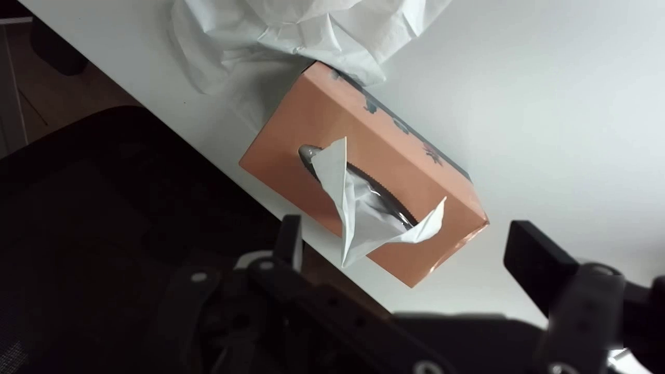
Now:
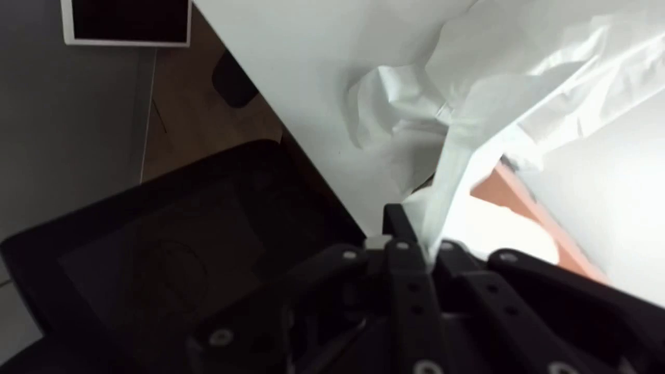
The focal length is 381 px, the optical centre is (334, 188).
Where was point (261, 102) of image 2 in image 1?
hidden
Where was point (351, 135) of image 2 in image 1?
[190, 80]
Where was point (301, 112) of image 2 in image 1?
[130, 65]
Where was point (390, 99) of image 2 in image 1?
[206, 29]
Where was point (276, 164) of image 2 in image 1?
[143, 132]
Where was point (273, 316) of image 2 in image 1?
on the gripper
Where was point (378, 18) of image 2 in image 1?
out of view
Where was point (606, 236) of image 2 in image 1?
[458, 135]
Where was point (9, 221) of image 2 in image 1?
out of view
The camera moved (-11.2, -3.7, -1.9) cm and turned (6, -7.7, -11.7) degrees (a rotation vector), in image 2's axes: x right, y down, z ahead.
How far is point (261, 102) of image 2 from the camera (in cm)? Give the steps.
Match in image 1: hidden, so can't triangulate
Depth ≈ 141.4 cm
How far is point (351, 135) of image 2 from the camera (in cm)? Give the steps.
Match in image 1: (190, 80)
Lens distortion: small
With the camera's turn undone = (190, 80) rotated by (-6, 7.7, 11.7) degrees = (268, 105)
Disparity in x = 268 − 351 = -83 px
Pixels from centre = 268 − 334 = -66 px
Depth = (focal length × move right − pixels from centre × move ahead) ÷ disparity = (381 × (-11.2) − (-66) × (-1.9)) ÷ (-83) = (-4267.2 − 125.4) ÷ (-83) = -4392.6 ÷ (-83) = 52.9 cm
